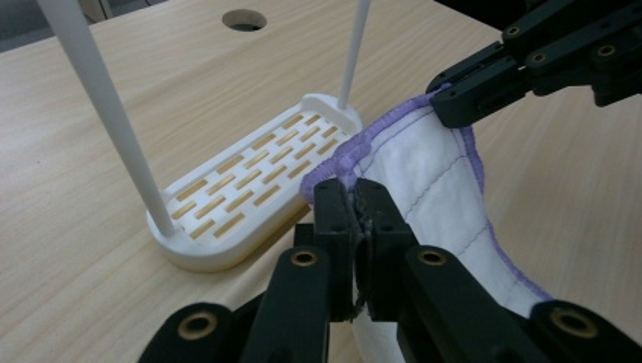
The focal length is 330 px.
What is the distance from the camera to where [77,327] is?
0.166 metres

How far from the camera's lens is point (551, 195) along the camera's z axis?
26.6 centimetres

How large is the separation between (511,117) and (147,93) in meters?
0.337

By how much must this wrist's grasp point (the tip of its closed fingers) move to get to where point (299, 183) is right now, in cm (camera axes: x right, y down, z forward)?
(-2.4, -0.6, 9.6)

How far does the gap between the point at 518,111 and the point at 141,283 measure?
0.358 m

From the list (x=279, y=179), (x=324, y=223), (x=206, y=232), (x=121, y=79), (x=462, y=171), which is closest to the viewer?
(x=324, y=223)

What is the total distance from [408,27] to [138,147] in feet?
1.240

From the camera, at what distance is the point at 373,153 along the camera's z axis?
139mm

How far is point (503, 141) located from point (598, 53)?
0.183 metres

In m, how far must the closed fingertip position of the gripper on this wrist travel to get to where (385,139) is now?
0.048

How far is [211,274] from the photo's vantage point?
0.191 m

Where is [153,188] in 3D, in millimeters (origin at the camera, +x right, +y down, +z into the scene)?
(-73, 3, 143)

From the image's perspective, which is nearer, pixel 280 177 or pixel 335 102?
pixel 280 177

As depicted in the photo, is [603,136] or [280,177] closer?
[280,177]

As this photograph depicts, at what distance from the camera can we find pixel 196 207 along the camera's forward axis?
0.664ft

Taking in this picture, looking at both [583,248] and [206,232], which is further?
[583,248]

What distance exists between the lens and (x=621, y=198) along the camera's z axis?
0.902 ft

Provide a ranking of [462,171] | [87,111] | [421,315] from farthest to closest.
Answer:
[87,111], [462,171], [421,315]

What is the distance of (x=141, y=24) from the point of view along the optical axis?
33.3 cm

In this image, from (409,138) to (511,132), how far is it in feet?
0.672

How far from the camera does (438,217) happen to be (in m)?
0.153

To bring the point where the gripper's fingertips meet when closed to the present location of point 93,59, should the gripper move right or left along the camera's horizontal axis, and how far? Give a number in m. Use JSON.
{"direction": "left", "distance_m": 0.072}

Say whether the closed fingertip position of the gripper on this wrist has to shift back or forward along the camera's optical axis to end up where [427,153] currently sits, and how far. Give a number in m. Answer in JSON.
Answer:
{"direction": "forward", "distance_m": 0.048}

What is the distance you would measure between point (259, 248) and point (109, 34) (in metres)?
0.273

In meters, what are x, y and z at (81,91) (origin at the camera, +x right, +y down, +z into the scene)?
(-0.196, -0.074, 0.265)

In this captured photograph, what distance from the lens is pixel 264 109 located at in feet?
0.923

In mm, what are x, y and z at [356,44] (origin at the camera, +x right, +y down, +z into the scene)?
(23, -90, 214)
